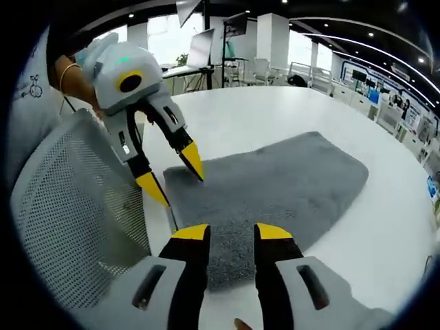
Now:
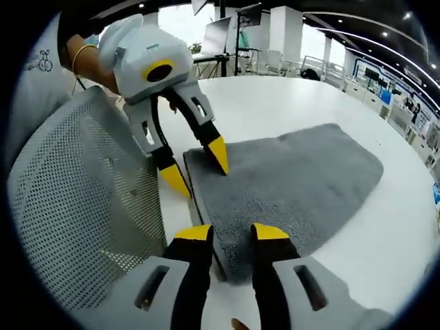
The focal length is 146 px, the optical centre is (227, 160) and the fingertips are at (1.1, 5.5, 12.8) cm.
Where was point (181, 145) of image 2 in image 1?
[161, 163]
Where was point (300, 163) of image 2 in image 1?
[280, 173]
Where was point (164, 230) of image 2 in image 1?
[149, 242]
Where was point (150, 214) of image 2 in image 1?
[136, 226]
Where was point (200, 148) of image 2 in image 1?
[179, 165]
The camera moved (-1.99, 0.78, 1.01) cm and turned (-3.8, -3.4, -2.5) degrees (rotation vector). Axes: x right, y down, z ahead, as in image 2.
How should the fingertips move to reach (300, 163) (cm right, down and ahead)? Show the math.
In image 1: (280, 173)
Lens distortion: too large to triangulate
Depth by eye: about 21.4 cm
Right of the camera: about 11.6 cm
Down from the camera: about 0.4 cm
Offset = (right, down, depth) - fingertips = (11.6, 0.4, 21.4) - (1.1, 5.5, 12.8) = (10.5, -5.1, 8.6) cm
Would closing now pinch that exact spot? no
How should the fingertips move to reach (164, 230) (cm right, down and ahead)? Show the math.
In image 1: (149, 242)
Lens distortion: too large to triangulate
Depth by eye: about 14.2 cm
Right of the camera: about -7.2 cm
Down from the camera: about 8.0 cm
Offset = (right, down, depth) - fingertips = (-7.2, 8.0, 14.2) - (1.1, 5.5, 12.8) = (-8.3, 2.5, 1.4) cm
Would closing now pinch that exact spot? no
